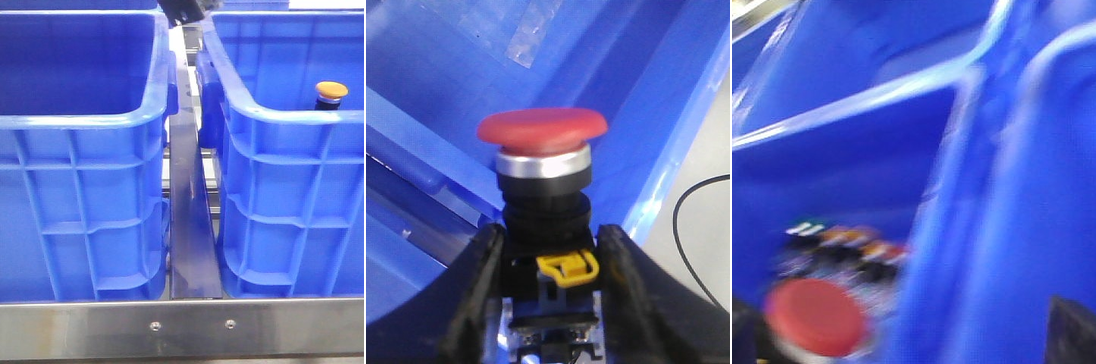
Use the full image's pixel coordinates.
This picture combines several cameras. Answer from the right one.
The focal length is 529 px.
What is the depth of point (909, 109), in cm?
40.1
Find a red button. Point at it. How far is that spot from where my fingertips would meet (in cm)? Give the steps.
Where the fingertips would meet: pixel (899, 344), depth ≈ 11.7 cm
Red button: pixel (818, 319), depth ≈ 18.3 cm
Ahead = object depth - fingertip depth = 18.3 - 11.7 = 6.6 cm
Right of the fingertips ≈ -2.8 cm
Down from the fingertips ≈ 0.9 cm
Distance = √(ahead² + right² + down²) = √(6.6² + (-2.8)² + 0.9²) = 7.2 cm
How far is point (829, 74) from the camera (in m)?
0.754
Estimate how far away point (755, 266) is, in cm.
62.6
